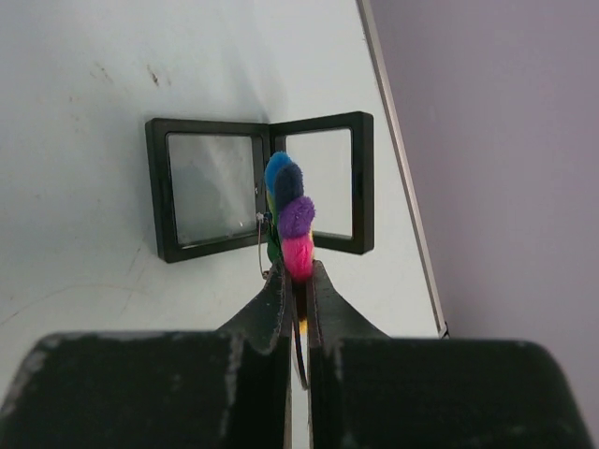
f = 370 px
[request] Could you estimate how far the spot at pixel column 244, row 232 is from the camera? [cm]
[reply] It's roughly 22 centimeters from the lens.
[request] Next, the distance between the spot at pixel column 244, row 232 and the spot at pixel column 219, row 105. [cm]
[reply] approx 7 centimeters
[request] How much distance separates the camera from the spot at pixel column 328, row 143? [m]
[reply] Depth: 0.26 meters.
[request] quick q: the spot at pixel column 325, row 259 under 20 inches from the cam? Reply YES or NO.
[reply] YES
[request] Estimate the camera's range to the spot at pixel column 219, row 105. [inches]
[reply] Approximately 8 inches.
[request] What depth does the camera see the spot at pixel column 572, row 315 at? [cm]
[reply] Roughly 39 centimeters.
